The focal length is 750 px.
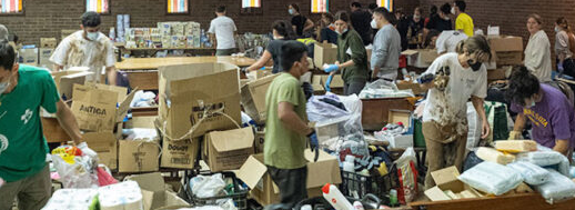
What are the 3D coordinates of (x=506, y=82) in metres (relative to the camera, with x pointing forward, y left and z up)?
(9.46, -2.78, 0.28)

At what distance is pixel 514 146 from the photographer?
162 inches

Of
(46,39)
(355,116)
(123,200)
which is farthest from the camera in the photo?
(46,39)

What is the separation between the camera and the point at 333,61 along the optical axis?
9.66 meters

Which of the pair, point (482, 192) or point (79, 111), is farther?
point (79, 111)

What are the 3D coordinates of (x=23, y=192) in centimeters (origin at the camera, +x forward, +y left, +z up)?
(401, 138, -46)

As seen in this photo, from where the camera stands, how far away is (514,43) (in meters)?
11.0

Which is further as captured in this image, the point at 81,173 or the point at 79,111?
the point at 79,111

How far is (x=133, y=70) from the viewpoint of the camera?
10395mm

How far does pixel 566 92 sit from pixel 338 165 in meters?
2.42

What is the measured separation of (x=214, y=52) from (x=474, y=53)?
10.1m

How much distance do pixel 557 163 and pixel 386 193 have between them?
2.12m

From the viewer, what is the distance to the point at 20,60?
14353 mm

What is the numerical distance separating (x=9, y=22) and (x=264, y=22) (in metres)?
5.44

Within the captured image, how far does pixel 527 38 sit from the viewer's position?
1457 cm

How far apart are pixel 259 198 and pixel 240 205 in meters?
0.15

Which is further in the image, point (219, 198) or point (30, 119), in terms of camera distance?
point (219, 198)

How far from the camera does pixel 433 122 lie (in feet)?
19.0

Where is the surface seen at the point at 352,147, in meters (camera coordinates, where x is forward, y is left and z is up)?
(6.31, -0.55, -0.35)

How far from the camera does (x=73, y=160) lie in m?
4.45

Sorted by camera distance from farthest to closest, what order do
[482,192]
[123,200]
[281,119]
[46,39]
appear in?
[46,39] → [281,119] → [482,192] → [123,200]

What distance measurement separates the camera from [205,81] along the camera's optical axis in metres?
5.70

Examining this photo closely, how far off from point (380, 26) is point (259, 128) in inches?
106
